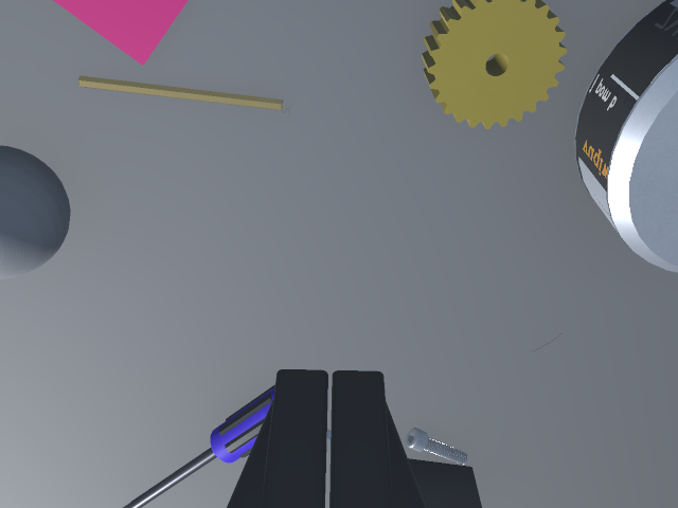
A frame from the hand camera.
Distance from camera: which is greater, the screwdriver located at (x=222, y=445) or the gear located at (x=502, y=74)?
The screwdriver
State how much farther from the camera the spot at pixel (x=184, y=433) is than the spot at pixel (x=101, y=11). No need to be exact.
0.11 m
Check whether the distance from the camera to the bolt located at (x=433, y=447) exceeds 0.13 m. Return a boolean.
True
